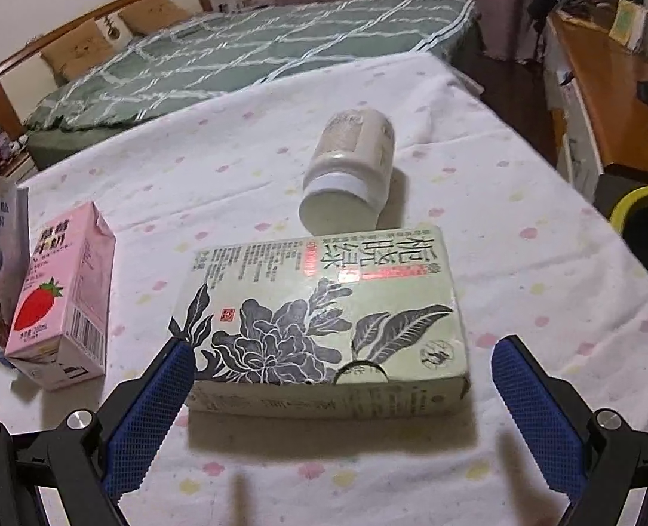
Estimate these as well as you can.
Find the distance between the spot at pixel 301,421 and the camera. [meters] 0.141 m
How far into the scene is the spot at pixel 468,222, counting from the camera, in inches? 7.8 in
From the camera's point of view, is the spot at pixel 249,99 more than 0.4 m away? nope
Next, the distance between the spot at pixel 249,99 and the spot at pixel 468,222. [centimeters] 24.1 cm
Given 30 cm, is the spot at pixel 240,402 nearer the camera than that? yep
